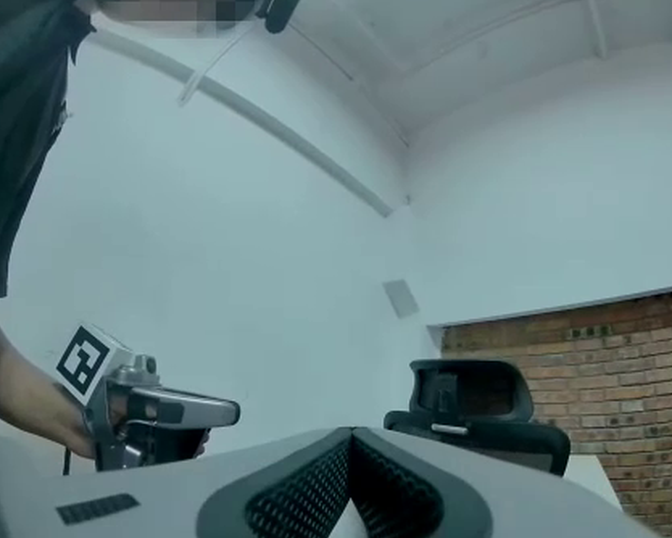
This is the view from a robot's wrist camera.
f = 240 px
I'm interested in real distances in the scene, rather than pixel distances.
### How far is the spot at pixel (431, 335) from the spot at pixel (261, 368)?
Estimated: 0.98 m.

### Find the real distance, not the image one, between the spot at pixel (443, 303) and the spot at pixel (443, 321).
approx 0.10 m

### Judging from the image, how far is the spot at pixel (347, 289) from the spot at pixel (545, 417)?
About 1.14 m apart.

